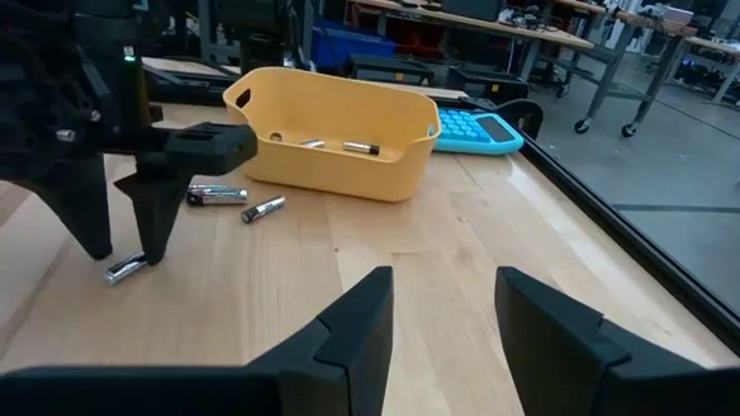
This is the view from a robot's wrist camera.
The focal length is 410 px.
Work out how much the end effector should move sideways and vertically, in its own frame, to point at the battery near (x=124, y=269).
left: 205 millimetres / down: 81 millimetres

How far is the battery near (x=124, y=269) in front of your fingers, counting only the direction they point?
149 millimetres

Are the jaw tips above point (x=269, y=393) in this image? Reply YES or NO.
YES

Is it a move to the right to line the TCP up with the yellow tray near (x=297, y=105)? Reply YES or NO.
NO

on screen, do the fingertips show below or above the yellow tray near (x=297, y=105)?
below

